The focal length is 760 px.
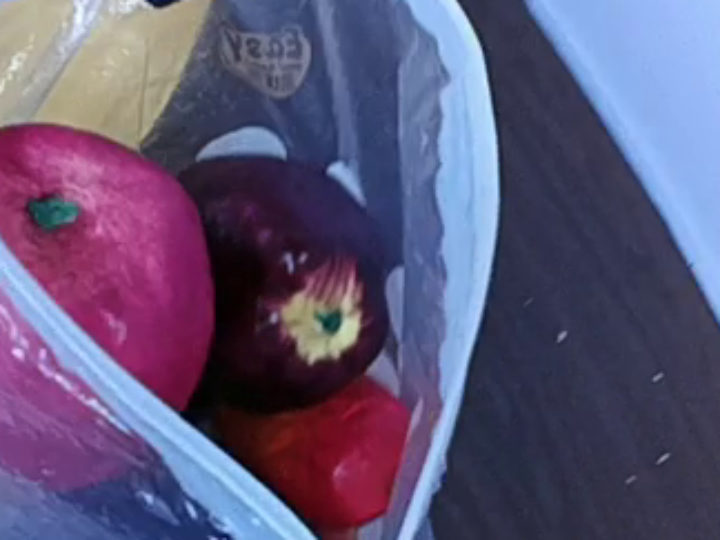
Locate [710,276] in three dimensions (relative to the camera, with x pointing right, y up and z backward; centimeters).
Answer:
(28.3, -0.2, -56.6)

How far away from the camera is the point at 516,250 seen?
1.641ft

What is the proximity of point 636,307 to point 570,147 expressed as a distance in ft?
0.438

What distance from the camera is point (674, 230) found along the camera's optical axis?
0.572 meters

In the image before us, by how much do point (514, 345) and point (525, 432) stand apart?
5.6 centimetres

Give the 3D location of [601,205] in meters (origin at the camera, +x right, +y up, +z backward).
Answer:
(0.181, 0.050, -0.550)

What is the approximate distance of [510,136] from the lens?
0.542m

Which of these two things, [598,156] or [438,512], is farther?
[598,156]

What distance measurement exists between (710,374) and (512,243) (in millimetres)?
189

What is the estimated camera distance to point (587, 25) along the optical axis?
0.604 meters

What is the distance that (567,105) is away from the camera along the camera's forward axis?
0.582 meters

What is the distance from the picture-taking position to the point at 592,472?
451 millimetres

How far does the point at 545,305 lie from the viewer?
49.0 cm

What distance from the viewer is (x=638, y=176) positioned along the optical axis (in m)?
0.582

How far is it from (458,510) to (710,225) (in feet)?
1.068
